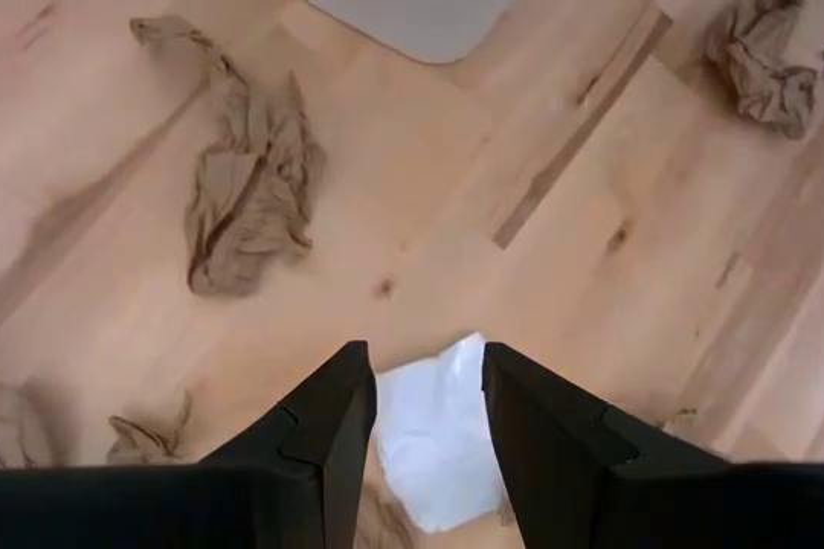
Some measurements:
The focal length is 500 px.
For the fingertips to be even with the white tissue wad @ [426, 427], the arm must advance 110 millimeters.
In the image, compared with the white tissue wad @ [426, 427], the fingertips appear higher.
